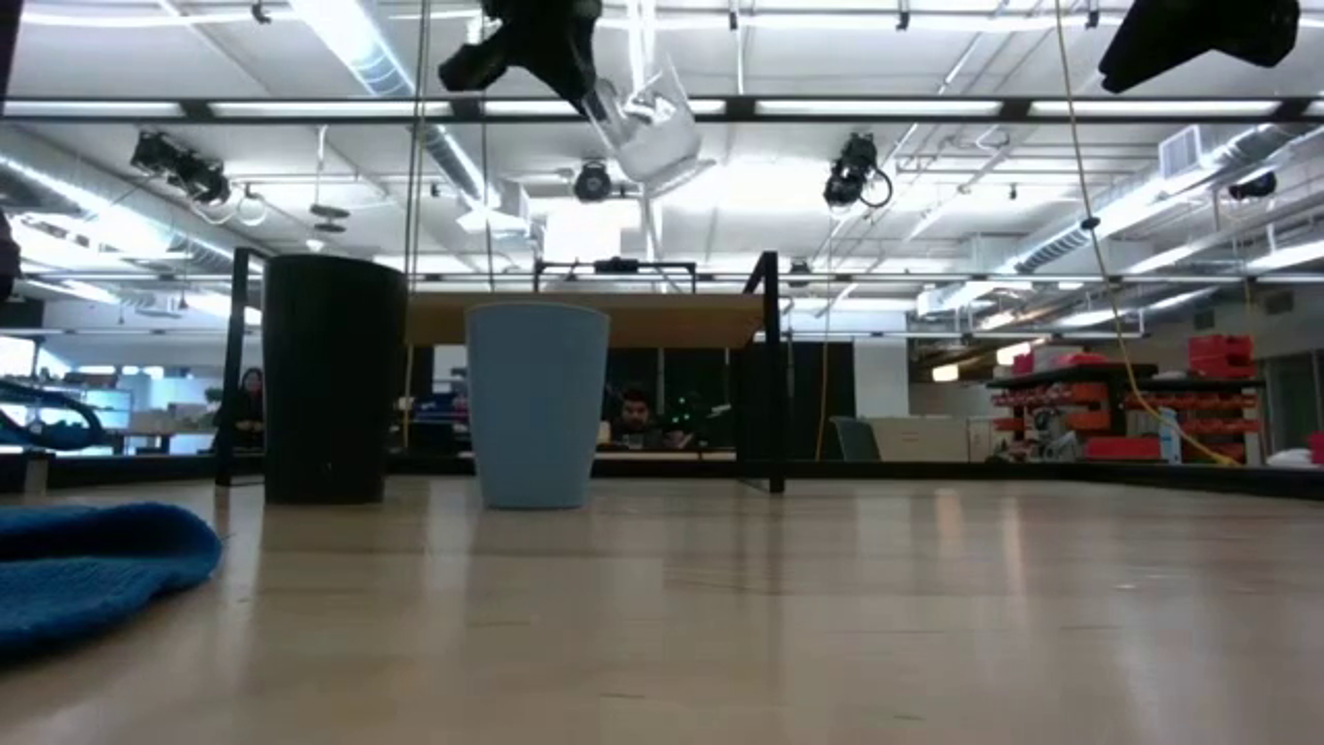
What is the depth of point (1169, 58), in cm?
35.8
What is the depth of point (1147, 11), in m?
0.34
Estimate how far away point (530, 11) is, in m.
0.49
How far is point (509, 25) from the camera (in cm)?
49.2
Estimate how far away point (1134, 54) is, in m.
0.35
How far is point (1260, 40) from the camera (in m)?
0.40
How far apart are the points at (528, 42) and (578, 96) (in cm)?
5.0
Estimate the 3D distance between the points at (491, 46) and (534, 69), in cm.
5.3
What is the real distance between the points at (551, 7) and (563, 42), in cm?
3.1
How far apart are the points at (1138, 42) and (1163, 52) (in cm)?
2.7
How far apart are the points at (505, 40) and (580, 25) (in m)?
0.06
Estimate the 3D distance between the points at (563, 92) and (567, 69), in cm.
1.8
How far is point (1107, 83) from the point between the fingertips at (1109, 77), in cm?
0.7
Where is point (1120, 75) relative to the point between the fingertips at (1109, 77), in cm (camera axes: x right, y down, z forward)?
0.8, -0.3, 0.3
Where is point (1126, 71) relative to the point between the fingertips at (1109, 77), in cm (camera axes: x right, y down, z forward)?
1.0, -0.4, 0.2
